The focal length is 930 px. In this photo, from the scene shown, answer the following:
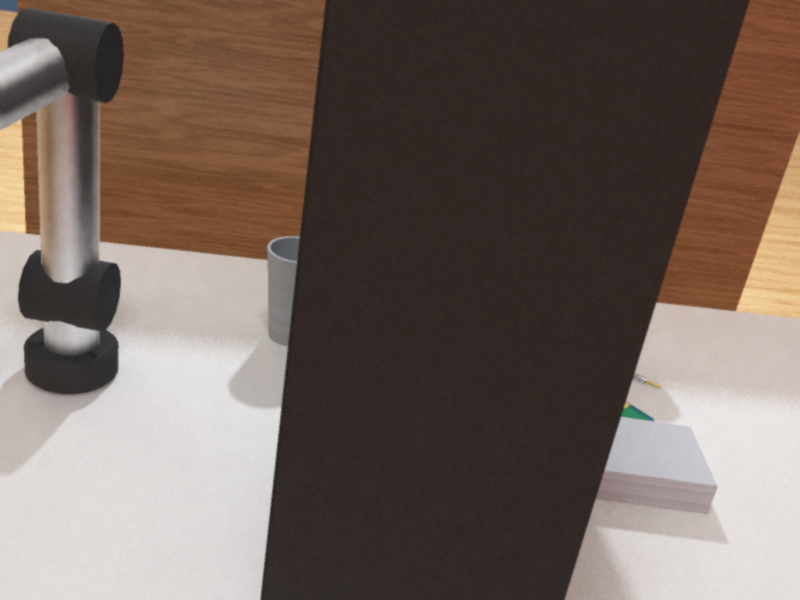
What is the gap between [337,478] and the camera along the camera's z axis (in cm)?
57.3

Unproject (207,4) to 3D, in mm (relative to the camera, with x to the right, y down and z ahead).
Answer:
(-273, -419, 1315)

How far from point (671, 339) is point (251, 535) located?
2.145 ft

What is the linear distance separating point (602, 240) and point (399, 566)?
255mm

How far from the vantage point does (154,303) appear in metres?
1.073

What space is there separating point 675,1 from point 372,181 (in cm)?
17.1

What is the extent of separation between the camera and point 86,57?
0.750m

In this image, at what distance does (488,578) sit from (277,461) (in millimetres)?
156

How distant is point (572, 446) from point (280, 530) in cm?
19.5

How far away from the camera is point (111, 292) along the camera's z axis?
2.920 ft

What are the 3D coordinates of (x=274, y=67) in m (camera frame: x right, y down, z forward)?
(-0.184, -0.341, 1.361)

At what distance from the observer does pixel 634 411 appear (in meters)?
1.018

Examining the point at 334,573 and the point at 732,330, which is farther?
the point at 732,330

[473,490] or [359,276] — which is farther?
[473,490]

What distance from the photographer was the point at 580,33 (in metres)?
0.444

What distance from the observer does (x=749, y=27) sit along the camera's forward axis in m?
1.375

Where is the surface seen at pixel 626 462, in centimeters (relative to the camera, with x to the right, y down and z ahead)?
(21.2, 15.2, 87.0)

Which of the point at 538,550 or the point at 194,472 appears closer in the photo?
the point at 538,550

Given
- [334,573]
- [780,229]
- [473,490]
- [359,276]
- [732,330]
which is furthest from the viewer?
[780,229]

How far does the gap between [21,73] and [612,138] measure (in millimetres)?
486

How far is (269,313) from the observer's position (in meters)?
1.027

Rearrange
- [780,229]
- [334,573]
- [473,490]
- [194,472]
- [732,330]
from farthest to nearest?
[780,229], [732,330], [194,472], [334,573], [473,490]

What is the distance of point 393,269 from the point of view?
0.507 meters
